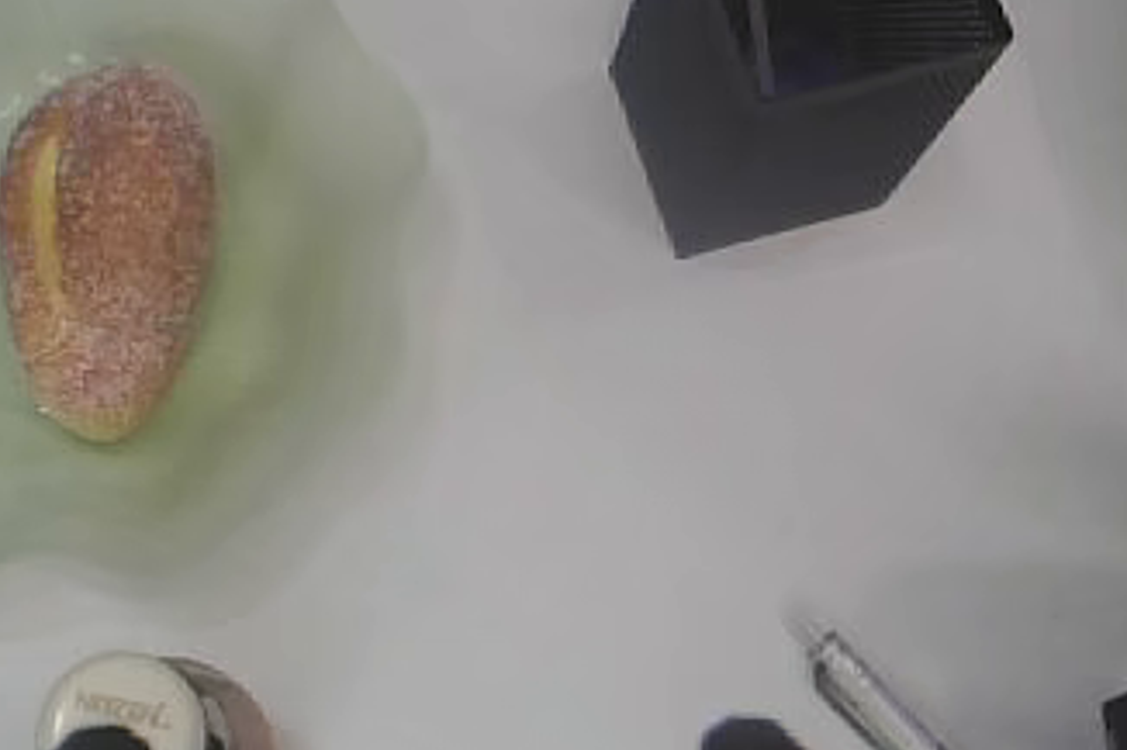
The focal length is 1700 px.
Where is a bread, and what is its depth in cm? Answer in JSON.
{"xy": [105, 202], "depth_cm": 47.0}
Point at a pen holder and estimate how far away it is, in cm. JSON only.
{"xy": [890, 22], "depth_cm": 51.1}
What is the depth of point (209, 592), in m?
0.51
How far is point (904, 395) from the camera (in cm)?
53.3
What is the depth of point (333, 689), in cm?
49.9
